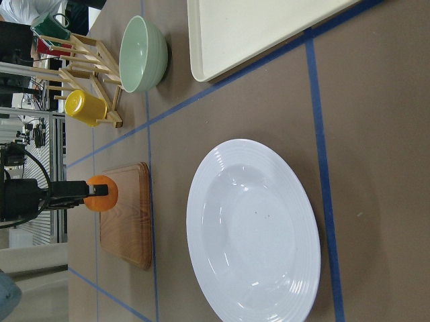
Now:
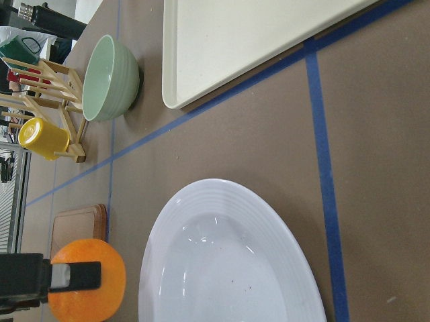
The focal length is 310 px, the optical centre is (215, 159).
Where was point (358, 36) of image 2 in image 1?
[343, 29]
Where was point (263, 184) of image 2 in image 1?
[275, 141]
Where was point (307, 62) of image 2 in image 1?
[306, 46]
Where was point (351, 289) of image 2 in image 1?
[335, 209]
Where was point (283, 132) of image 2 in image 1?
[290, 101]
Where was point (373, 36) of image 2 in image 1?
[354, 30]
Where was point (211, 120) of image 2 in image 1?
[233, 91]
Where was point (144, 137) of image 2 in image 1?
[177, 105]
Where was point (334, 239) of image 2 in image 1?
[325, 177]
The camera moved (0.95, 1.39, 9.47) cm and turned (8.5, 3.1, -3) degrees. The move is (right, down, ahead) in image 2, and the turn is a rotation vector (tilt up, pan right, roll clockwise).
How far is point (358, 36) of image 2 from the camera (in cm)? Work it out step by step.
Match in image 1: (343, 29)
Lens distortion: small
With the camera's turn undone = (343, 29) rotated by (-8.5, -3.1, 3) degrees = (323, 88)
Disparity in y = 88 - 36 = 52 px
Pixels from centre = 88 - 159 = -71 px
Depth = (focal length * move down - pixels from centre * move ahead) / disparity = (310 * 1.39 - (-71) * 9.47) / 52 = (430.9 - (-672.37)) / 52 = 1103.27 / 52 = 21.2 cm
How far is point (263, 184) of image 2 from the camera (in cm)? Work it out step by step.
Match in image 1: (275, 141)
Lens distortion: small
With the camera's turn undone = (275, 141) rotated by (-8.5, -3.1, 3) degrees = (258, 190)
Disparity in y = 190 - 184 = 6 px, too small to triangulate
Depth ~ 26.4 cm
